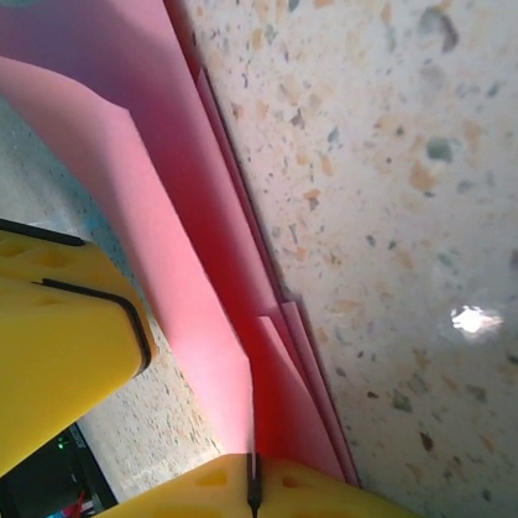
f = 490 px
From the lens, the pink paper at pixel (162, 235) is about 95 millimeters away.
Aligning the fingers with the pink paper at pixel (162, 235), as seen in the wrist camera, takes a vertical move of 42 millimeters up.
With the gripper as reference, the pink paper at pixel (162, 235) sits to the left.
